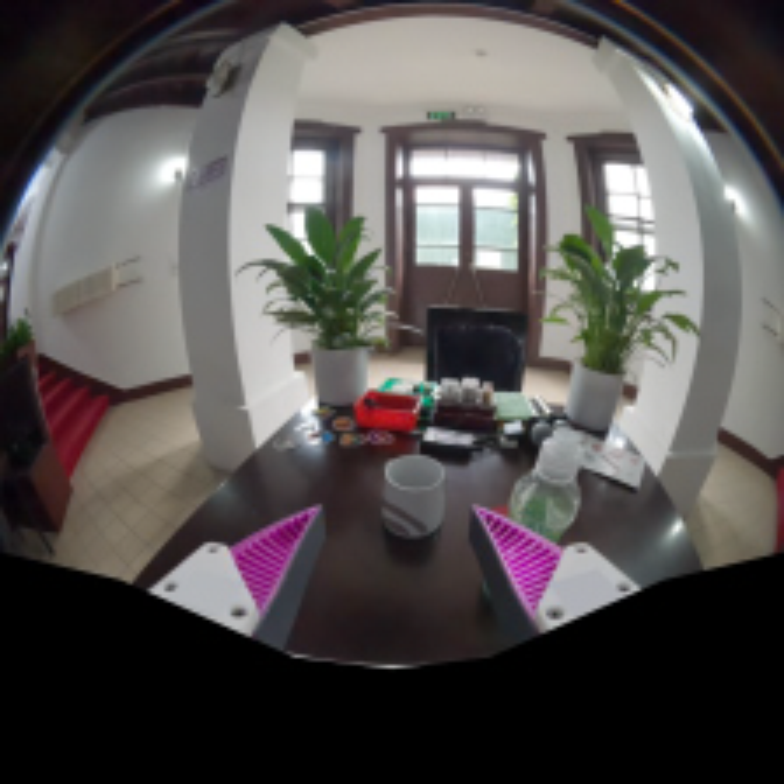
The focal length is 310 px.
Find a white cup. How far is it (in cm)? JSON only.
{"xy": [414, 498], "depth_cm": 38.2}
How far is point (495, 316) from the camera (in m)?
1.253
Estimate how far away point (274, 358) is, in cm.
161.1
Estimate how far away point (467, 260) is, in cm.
353.4
